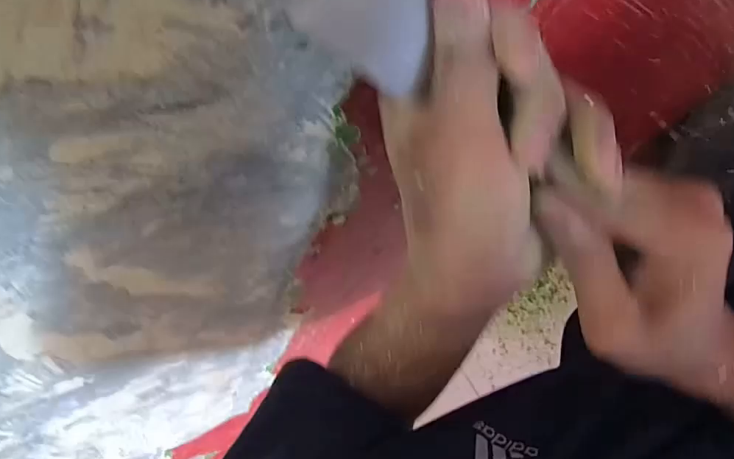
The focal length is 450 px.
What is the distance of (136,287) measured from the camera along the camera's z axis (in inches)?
8.45

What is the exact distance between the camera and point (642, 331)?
0.14 metres

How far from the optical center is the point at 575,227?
150mm

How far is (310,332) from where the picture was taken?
445 mm

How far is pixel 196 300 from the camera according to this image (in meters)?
0.26

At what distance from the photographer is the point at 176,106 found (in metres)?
0.14
